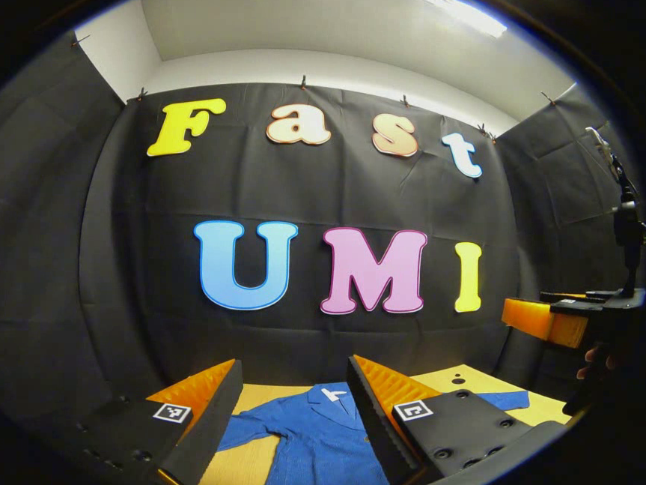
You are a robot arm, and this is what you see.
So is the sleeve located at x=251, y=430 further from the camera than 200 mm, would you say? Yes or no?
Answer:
yes
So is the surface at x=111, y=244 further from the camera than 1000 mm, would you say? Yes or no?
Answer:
no
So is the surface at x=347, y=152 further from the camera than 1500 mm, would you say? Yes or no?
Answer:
no
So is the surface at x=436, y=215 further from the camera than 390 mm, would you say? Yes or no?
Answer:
yes
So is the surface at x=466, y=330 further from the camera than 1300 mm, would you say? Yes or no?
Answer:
no
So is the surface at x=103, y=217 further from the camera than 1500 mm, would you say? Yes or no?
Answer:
no
